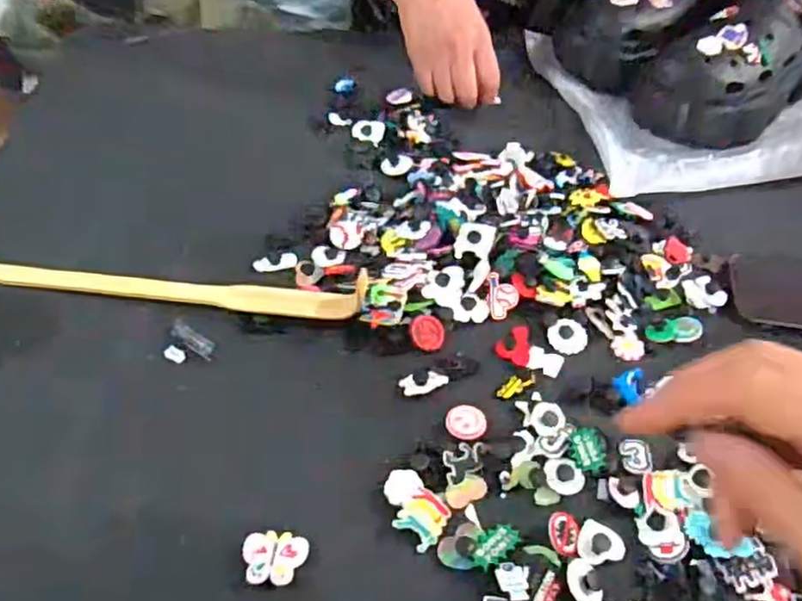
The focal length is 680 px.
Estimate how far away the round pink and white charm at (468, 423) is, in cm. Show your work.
Edges: (443, 423), (487, 423)
Real span ≈ 2.9 cm
Span in the image = 487 - 443 = 44 px
Depth = focal length × real span / span in the image = 680 × 2.9 / 44 = 44.8 cm
